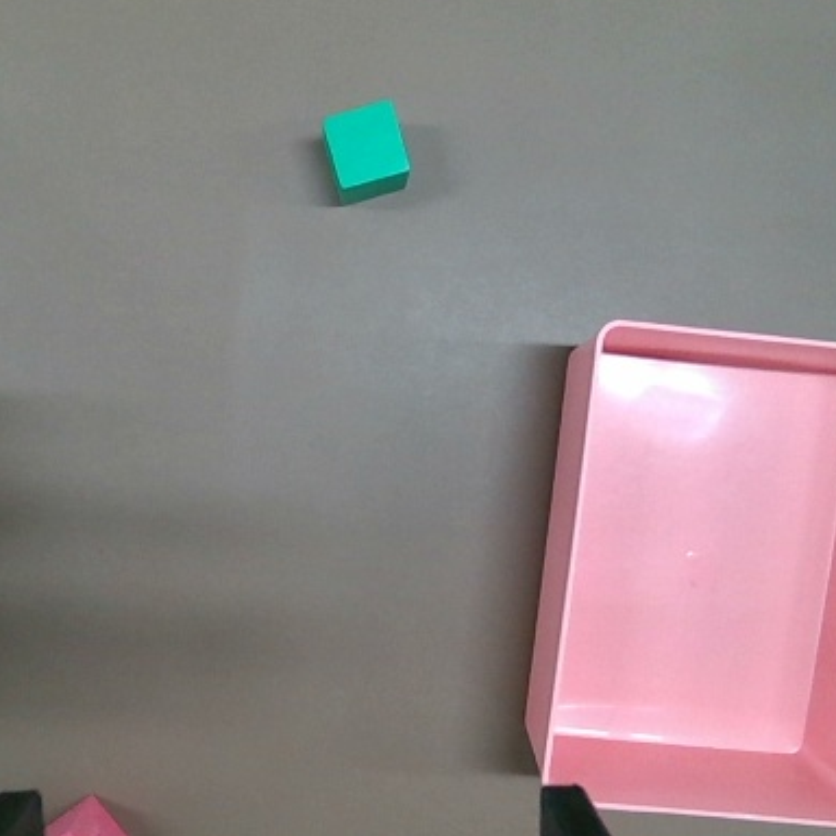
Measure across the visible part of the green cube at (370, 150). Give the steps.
Physical size ≈ 4.9 cm
Endpoints: (331, 161), (403, 142)
Size in pixels = sqrt((403 - 331)^2 + (161 - 142)^2) = 74 px
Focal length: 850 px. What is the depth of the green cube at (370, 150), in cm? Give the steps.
Distance from the camera = focal length * physical size / size in pixels = 850 * 4.9 / 74 = 56.3 cm
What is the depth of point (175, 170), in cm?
61.0
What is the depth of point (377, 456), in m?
0.64
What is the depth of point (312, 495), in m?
0.64
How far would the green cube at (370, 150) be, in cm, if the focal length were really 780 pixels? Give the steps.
Distance from the camera = focal length * physical size / size in pixels = 780 * 4.9 / 74 = 51.6 cm
